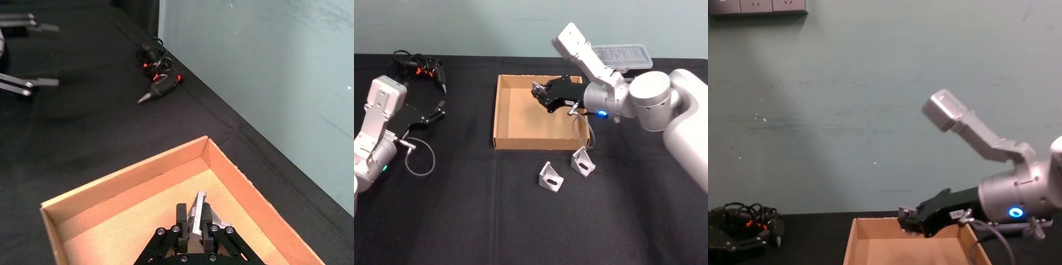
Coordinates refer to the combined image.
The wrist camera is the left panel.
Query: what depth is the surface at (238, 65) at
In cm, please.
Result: 71.4 centimeters or so.
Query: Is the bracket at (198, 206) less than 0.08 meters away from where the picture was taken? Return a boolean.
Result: False
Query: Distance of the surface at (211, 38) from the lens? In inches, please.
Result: Depth: 30.3 inches.
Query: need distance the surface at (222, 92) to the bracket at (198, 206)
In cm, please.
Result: Estimated: 70.8 centimeters.
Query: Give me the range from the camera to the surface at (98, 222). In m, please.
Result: It's 0.232 meters away.
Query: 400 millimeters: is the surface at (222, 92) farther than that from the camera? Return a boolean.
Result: True
